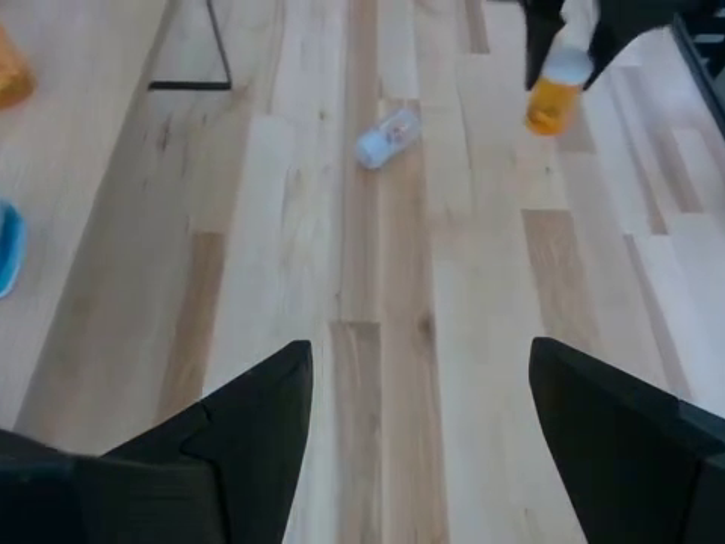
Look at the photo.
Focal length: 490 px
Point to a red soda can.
No red soda can visible.
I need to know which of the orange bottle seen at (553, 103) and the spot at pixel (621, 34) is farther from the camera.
The orange bottle seen at (553, 103).
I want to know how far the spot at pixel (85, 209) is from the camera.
Roughly 25.9 centimeters.
